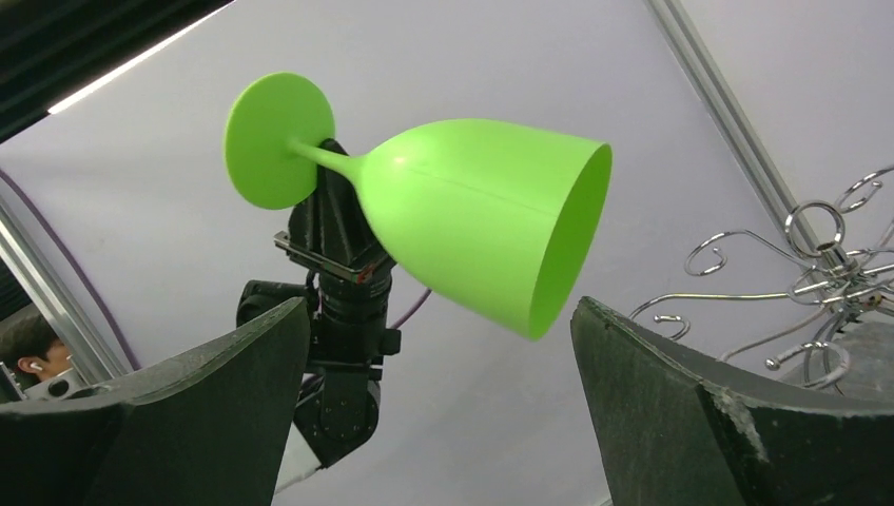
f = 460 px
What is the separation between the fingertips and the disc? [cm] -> 15.6
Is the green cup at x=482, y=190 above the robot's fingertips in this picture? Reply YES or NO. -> YES.
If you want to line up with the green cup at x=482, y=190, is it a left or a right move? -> right
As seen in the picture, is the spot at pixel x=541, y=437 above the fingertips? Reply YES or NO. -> NO.
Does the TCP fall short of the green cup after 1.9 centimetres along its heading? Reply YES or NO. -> YES.
